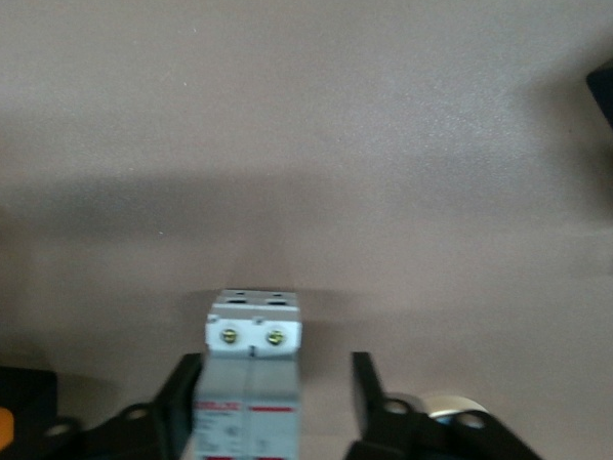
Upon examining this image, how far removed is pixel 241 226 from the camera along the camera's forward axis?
0.19 m

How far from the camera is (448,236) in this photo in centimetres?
18.9

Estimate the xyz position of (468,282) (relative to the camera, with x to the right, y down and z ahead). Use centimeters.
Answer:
(7.9, 2.5, 19.3)

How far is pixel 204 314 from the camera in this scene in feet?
0.64

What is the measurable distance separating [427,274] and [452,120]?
7.3 cm

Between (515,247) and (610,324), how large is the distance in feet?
0.21

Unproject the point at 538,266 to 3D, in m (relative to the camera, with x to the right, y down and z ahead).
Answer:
(0.113, 0.018, 0.192)

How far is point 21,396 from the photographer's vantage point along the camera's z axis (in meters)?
0.18

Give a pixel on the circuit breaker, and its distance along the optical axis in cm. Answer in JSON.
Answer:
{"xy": [249, 387], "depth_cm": 13.5}

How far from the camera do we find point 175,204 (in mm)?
186

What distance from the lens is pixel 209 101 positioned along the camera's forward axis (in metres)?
0.18

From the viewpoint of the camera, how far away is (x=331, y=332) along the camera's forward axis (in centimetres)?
19.7

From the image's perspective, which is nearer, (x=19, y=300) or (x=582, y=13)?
(x=582, y=13)

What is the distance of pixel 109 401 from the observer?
203 millimetres

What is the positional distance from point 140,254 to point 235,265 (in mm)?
46

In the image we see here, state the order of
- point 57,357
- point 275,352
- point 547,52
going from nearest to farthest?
1. point 275,352
2. point 547,52
3. point 57,357

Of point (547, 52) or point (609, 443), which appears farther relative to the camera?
point (609, 443)

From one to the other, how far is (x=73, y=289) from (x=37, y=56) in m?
0.11
